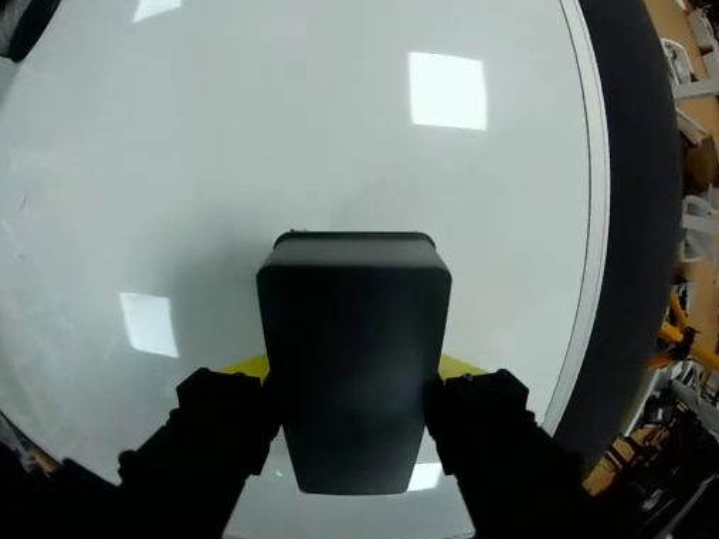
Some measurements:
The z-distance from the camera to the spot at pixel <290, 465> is 14.0 cm.
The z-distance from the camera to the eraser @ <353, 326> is 7.6 cm.
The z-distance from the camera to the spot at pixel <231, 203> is 10.4 cm.
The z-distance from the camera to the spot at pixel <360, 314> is 7.5 cm.
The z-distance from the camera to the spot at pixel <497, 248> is 11.4 cm.
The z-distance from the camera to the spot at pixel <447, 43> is 9.2 cm.
